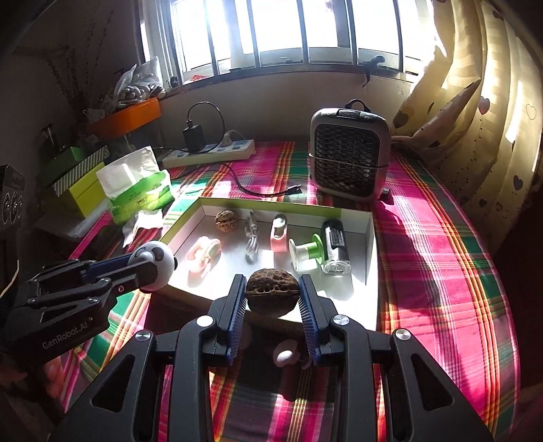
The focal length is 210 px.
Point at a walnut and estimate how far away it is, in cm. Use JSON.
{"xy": [273, 295], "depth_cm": 10.3}
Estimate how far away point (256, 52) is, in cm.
43.8
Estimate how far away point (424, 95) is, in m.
0.328
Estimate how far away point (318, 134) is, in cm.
26.2
